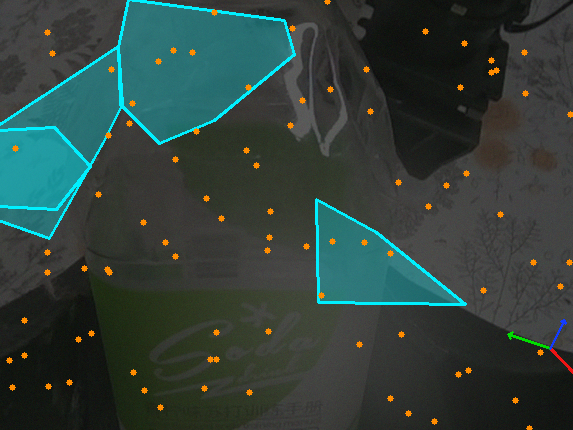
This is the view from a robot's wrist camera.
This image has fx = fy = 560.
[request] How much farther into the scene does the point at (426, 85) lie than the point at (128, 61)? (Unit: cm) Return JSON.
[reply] {"value_cm": 23.2}
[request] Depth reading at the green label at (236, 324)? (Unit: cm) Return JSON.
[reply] {"value_cm": 8.8}
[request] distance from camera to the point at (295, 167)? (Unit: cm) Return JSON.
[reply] {"value_cm": 8.1}
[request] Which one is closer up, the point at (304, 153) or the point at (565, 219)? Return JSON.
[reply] {"value": "point at (304, 153)"}
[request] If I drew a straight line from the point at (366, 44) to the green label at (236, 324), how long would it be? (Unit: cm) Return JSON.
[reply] {"value_cm": 26.4}
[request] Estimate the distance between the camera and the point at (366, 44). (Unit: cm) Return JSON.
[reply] {"value_cm": 31.9}
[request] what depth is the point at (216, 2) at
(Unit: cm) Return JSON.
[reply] {"value_cm": 7.7}
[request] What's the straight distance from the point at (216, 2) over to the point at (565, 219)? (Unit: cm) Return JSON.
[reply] {"value_cm": 41.8}
